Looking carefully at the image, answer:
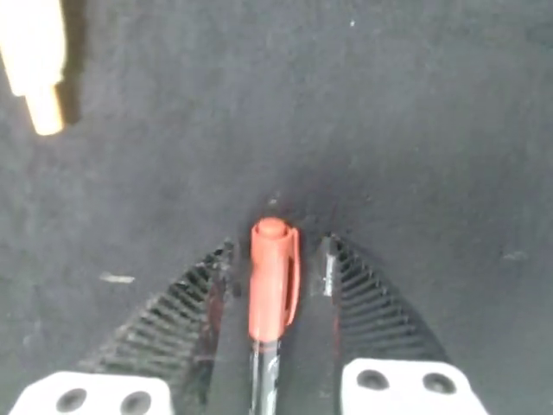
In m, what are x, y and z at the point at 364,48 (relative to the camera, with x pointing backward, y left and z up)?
(-0.099, -0.023, 0.039)

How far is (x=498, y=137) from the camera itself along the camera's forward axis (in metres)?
0.108

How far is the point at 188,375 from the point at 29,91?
0.270 ft

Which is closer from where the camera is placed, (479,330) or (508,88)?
(508,88)

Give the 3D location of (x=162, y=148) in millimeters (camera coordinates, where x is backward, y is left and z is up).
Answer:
(-111, 31, 15)

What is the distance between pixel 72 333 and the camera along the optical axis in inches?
5.56

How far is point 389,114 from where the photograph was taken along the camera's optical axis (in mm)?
106

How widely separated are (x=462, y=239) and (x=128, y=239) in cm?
10.5

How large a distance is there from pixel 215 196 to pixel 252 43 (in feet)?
0.145

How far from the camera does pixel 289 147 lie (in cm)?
11.1

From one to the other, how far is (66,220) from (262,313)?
67mm

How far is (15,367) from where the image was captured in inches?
5.94

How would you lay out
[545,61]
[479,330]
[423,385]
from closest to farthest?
[423,385] → [545,61] → [479,330]

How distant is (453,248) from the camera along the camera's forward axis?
12.5 centimetres

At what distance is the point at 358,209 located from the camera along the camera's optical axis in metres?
0.119

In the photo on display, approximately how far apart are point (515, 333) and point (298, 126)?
10.8 centimetres

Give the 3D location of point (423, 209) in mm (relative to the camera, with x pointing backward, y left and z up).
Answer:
(-119, -46, -2)

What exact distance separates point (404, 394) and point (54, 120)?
4.22 inches

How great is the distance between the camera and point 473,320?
0.137 metres

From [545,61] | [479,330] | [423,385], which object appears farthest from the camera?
[479,330]

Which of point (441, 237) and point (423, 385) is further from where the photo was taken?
point (441, 237)

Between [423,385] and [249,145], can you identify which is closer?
[423,385]

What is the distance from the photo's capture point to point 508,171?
11.2 centimetres
